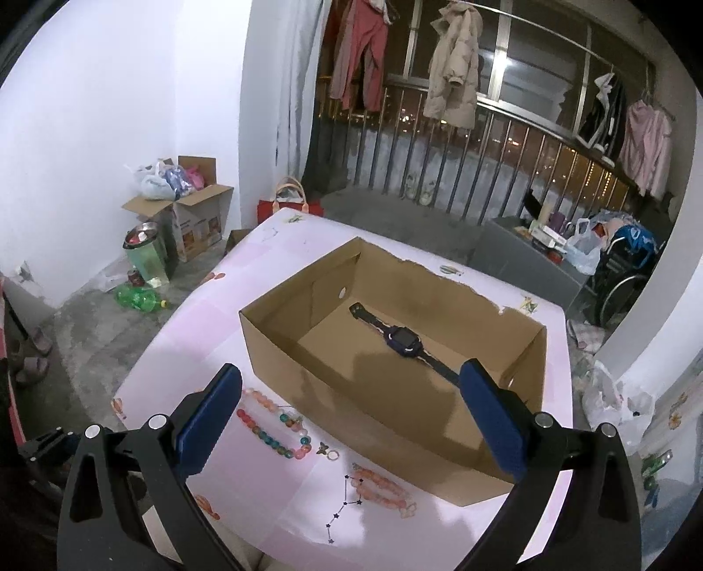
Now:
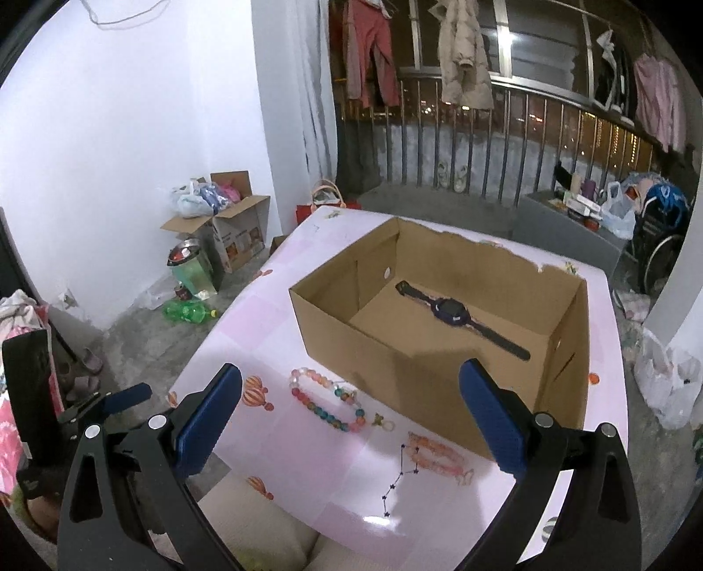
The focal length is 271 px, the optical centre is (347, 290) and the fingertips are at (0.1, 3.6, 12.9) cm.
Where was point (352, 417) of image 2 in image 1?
[297, 444]
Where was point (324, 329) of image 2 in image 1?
[271, 354]
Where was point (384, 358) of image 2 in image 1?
[330, 388]
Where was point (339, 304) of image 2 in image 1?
[290, 325]
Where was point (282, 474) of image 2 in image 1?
[228, 494]
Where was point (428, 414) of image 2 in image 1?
[373, 448]
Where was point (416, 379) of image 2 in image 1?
[362, 412]
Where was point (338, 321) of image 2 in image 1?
[283, 352]
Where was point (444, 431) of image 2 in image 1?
[388, 465]
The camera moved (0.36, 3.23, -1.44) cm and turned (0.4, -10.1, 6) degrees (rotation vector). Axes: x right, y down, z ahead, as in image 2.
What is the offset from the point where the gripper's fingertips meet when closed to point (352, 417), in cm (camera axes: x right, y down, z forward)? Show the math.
In image 1: (297, 444)
Lens distortion: too large to triangulate
Depth by eye ≈ 27.3 cm
Right of the camera ≈ 0.5 cm
Down from the camera ≈ 13.9 cm
Offset = (right, down, depth) − fingertips = (0.5, 13.9, 27.3) − (0.1, 3.6, 12.9) = (0.4, 10.3, 14.4) cm
If I closed now, would that point be between the fingertips? no
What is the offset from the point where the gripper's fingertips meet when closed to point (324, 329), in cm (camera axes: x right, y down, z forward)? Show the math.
In image 1: (271, 354)
Lens distortion: too large to triangulate
Depth by eye ≈ 26.4 cm
Right of the camera = (x − centre x) × depth ÷ focal length = (324 − 347) × 26.4 ÷ 271 = -2.2 cm
Down from the camera = (y − centre y) × depth ÷ focal length = (329 − 290) × 26.4 ÷ 271 = 3.8 cm
Offset = (right, down, depth) − fingertips = (-2.2, 3.8, 26.4) − (0.1, 3.6, 12.9) = (-2.3, 0.2, 13.5) cm
If I closed now, would that point be between the fingertips? no
